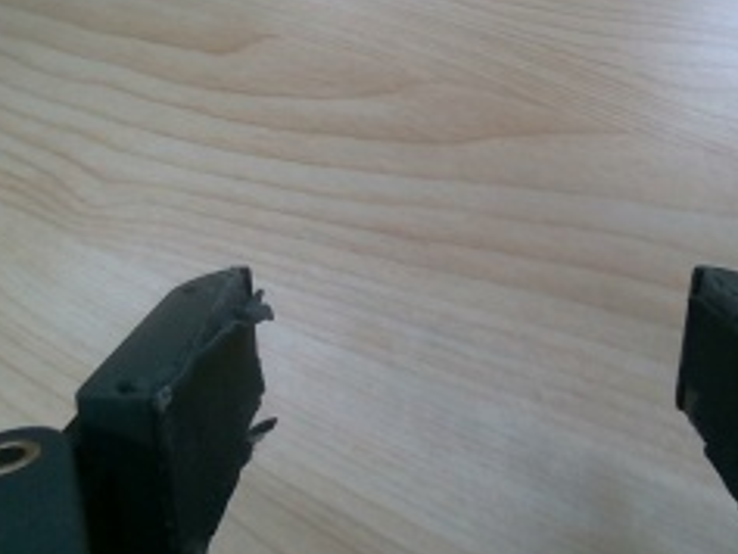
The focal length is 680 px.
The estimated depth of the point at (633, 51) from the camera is 18.8 cm.
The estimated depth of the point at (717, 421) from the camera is 8.4 cm.
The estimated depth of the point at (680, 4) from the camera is 19.6 cm.
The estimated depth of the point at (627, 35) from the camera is 19.1 cm.
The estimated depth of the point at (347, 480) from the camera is 13.4 cm.
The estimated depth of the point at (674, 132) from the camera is 17.0 cm.
